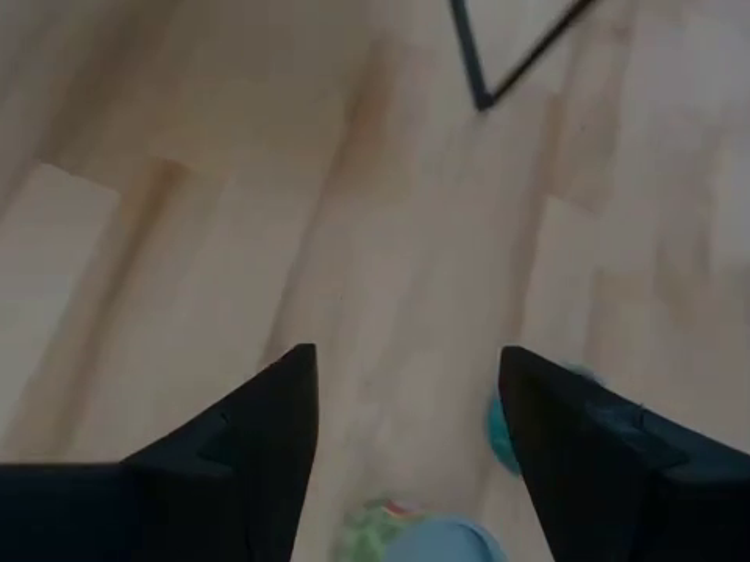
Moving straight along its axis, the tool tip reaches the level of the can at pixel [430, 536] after 0.06 m.
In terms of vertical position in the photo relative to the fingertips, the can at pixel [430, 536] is further down.
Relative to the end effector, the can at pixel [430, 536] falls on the right.
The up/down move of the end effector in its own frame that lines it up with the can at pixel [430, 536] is 0.11 m down.
